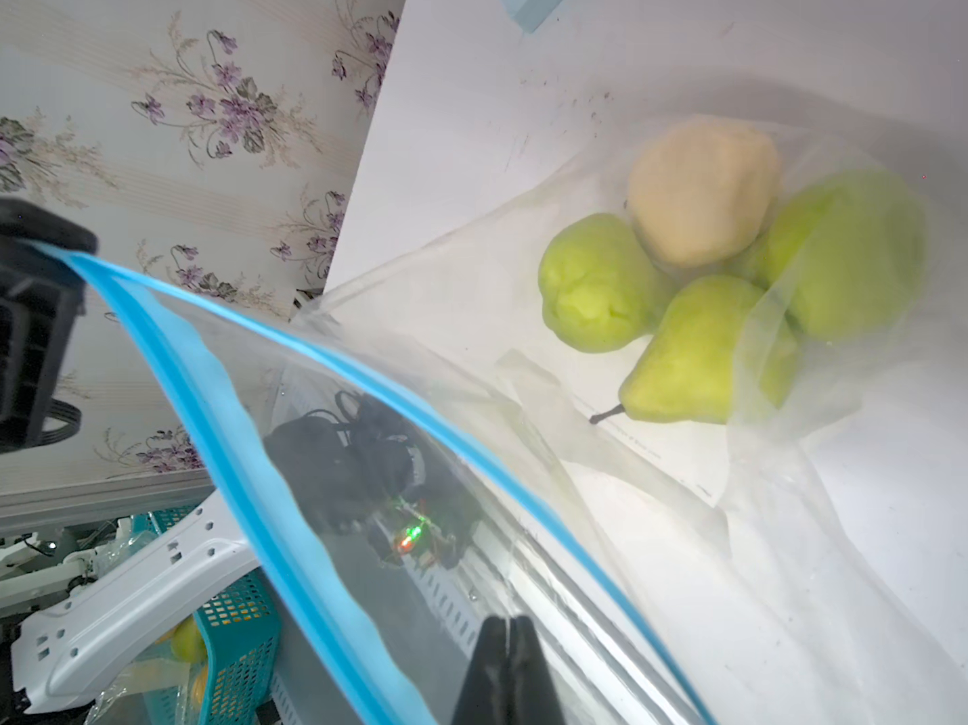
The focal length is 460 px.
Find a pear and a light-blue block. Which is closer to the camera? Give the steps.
Pear: pixel (606, 292), depth ~ 24.6 cm
Light-blue block: pixel (525, 10), depth ~ 36.8 cm
Comparison: 24.6 < 36.8
Answer: pear
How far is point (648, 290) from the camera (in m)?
0.251
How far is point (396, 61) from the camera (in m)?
0.507
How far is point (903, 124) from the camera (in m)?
0.229
